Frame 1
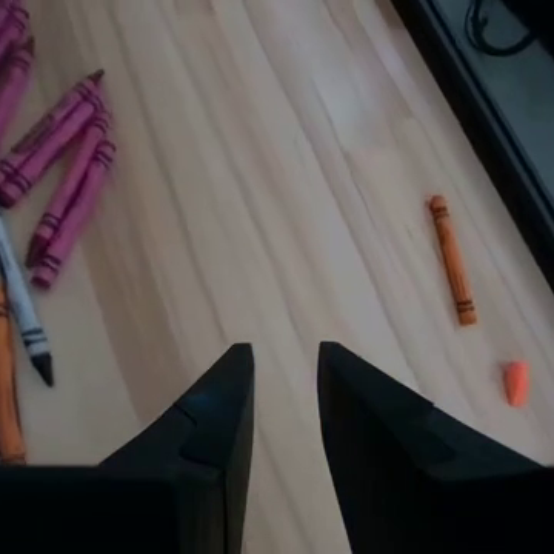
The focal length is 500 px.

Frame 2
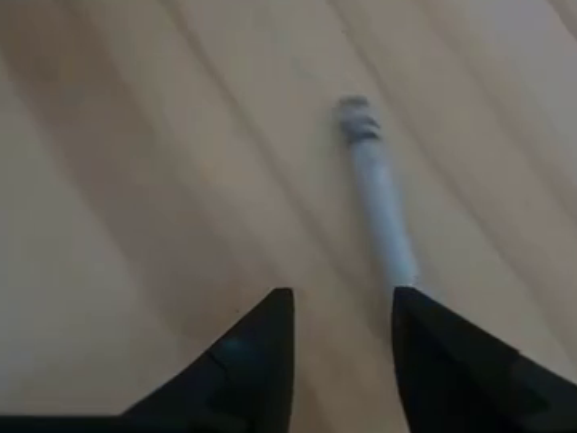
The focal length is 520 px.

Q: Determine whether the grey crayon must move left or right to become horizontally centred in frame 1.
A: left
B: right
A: B
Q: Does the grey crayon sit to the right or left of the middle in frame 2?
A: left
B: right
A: B
